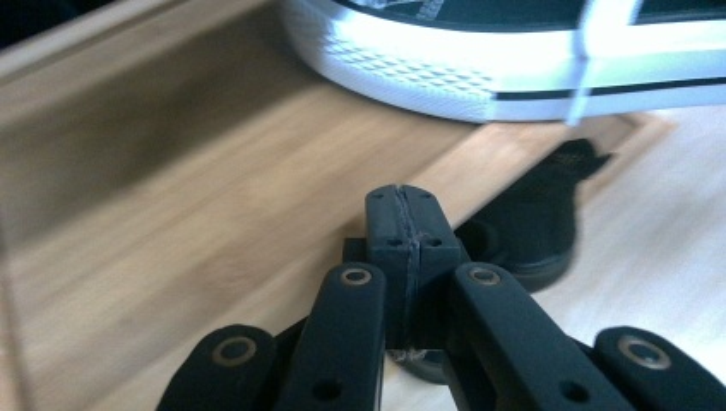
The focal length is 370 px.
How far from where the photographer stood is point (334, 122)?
5.86 inches

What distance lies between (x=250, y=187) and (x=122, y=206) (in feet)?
0.161

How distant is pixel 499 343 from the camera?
54mm

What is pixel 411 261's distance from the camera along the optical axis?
0.250 ft

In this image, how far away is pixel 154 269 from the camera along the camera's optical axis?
0.122 meters

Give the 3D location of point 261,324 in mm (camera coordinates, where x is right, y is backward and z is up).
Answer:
(-30, -109, -35)

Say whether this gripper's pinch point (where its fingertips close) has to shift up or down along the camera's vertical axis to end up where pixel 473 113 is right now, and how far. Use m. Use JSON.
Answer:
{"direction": "up", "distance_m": 0.041}

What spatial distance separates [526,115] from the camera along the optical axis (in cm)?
13.2

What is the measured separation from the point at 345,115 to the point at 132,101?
0.329 ft

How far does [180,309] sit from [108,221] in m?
0.049

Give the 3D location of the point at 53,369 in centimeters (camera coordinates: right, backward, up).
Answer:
(-9.0, -10.8, -4.8)

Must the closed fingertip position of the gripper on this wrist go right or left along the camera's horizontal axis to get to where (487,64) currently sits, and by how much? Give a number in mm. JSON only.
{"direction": "right", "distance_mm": 31}

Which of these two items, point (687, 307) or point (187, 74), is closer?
point (187, 74)

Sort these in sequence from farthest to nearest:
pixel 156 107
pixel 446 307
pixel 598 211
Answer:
pixel 598 211 > pixel 156 107 > pixel 446 307

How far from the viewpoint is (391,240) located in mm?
78

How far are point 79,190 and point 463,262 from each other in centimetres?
14.8

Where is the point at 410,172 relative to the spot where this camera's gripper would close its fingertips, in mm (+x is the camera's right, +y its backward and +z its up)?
(7, -17, 19)

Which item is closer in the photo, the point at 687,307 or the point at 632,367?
the point at 632,367

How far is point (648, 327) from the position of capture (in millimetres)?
264

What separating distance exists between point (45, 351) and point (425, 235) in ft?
0.392

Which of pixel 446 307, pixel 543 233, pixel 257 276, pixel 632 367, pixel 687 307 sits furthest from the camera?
pixel 687 307

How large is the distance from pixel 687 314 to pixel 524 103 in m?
0.251

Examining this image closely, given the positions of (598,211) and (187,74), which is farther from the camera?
(598,211)

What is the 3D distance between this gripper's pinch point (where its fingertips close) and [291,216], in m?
0.037

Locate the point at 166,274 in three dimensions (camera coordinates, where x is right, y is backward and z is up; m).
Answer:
(-0.064, -0.121, -0.023)

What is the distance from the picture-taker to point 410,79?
0.132 meters

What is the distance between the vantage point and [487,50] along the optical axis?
0.120 meters
